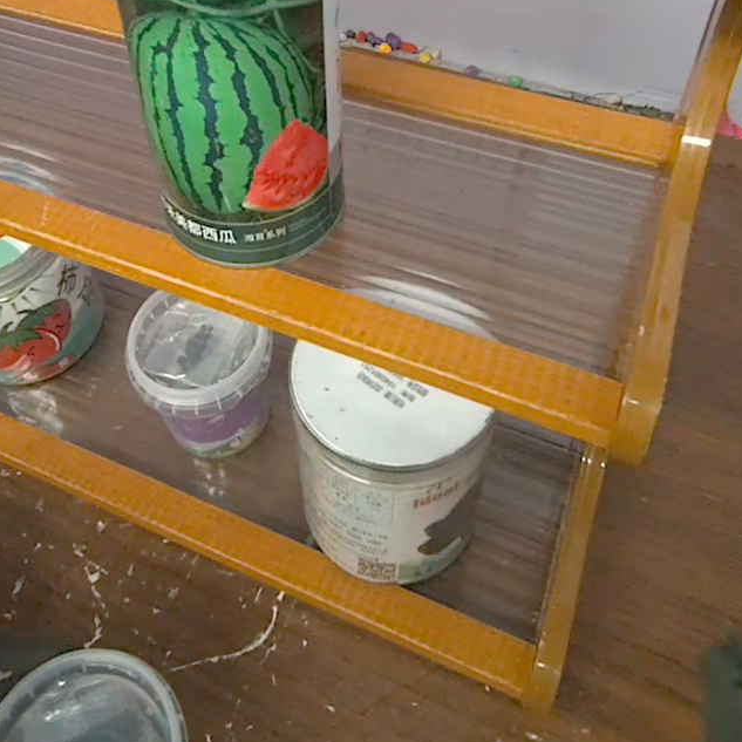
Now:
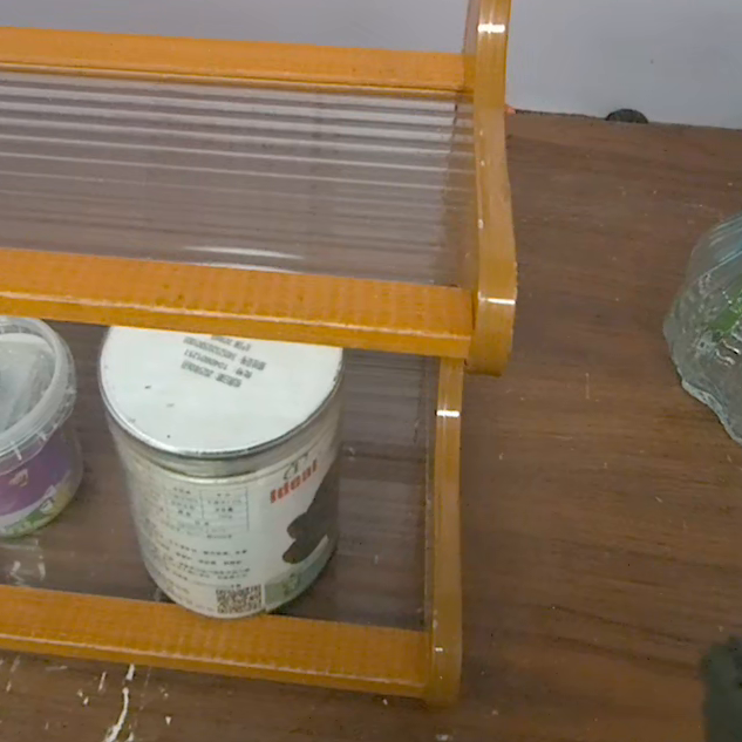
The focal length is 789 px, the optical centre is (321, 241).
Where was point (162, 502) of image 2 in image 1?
[324, 482]
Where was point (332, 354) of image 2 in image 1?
[484, 407]
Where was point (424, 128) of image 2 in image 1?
[619, 195]
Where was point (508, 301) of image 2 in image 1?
[651, 405]
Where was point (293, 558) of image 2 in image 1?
[427, 551]
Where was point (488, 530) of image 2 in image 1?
[615, 566]
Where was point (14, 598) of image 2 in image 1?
[201, 511]
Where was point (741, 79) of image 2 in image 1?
out of view
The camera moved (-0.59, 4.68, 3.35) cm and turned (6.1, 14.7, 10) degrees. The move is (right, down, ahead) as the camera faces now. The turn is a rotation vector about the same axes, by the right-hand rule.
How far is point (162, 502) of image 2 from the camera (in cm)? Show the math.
Same point in image 1: (324, 482)
Lens distortion: small, but non-square pixels can throw off triangulation
Estimated depth: about 26.7 cm
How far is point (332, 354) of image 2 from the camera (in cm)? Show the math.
Same point in image 1: (484, 407)
Lens distortion: small, but non-square pixels can throw off triangulation
Estimated depth: about 27.0 cm
